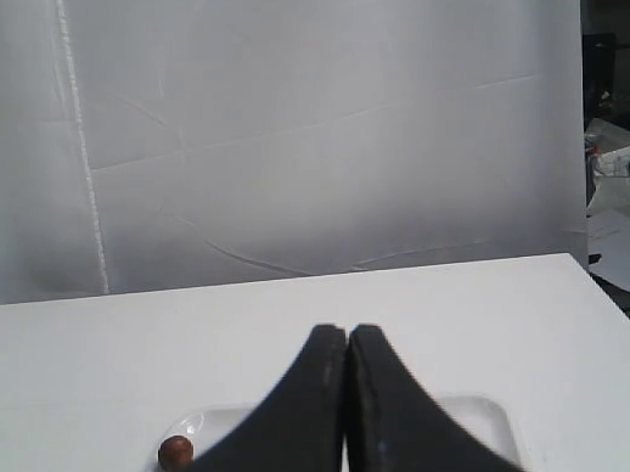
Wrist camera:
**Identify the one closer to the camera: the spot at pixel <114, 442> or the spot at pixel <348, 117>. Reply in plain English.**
Comparing how far the spot at pixel <114, 442> and the spot at pixel <348, 117> are from the camera, the nearer is the spot at pixel <114, 442>.

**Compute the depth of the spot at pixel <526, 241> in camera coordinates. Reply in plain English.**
The z-distance from the camera to the spot at pixel <526, 241> is 31.7in.

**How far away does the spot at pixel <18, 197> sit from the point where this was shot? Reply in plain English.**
The spot at pixel <18, 197> is at a depth of 32.1in.

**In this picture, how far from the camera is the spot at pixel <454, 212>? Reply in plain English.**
The camera sees the spot at pixel <454, 212> at a depth of 31.4in.

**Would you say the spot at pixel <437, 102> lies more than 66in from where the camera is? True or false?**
false

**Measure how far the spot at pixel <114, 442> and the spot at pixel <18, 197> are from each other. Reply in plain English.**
The straight-line distance between the spot at pixel <114, 442> and the spot at pixel <18, 197> is 18.1in.

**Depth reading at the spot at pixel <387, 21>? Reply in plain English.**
The spot at pixel <387, 21> appears at a camera distance of 28.4in.

